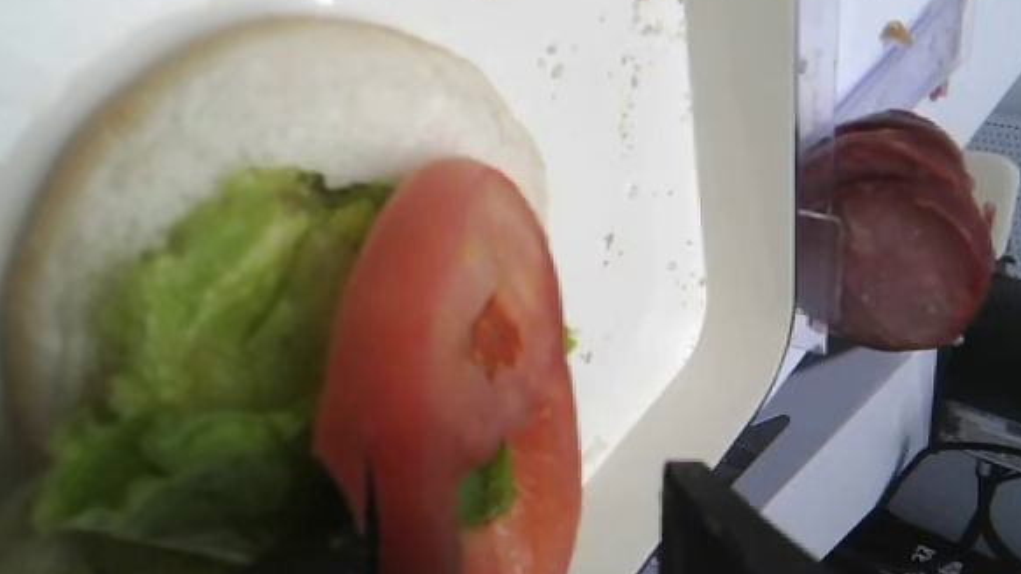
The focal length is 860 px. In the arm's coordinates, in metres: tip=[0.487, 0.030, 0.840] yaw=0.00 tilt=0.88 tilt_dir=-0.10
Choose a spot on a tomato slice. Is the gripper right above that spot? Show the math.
Tomato slice: pixel (464, 454)
Spot straight below the gripper: (534, 523)
Error right in the image ≈ -0.012 m
Error up in the image ≈ 0.017 m
Image right, in the arm's axes = (cos(yaw), sin(yaw)) = (cos(0.00), sin(0.00)) = (1.000, 0.000)
Image up, in the arm's axes = (-sin(yaw), cos(yaw)) = (0.000, 1.000)
Move = error right × image right + error up × image up = -0.012 × (1.000, 0.000) + 0.017 × (0.000, 1.000) = (-0.012, 0.017) m
Target = tip + move = (0.487, 0.030) + (-0.012, 0.017) = (0.475, 0.047) m
Distance to move = √((-0.012)² + 0.017²) = 0.021 m
Lined up (within 0.02 m)? 0.021 ≥ 0.02, so no
